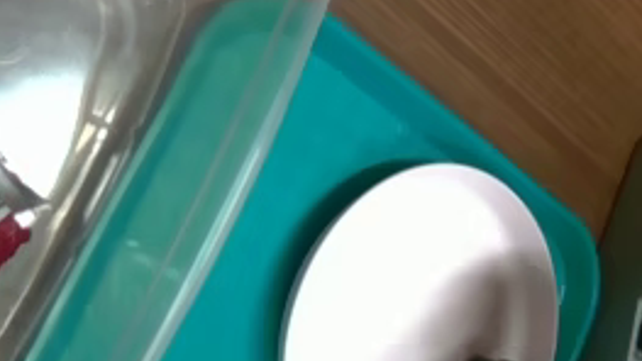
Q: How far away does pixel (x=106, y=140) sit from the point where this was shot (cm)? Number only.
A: 32.0
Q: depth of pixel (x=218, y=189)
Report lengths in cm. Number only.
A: 24.4
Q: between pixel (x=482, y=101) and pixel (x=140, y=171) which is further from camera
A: pixel (x=482, y=101)
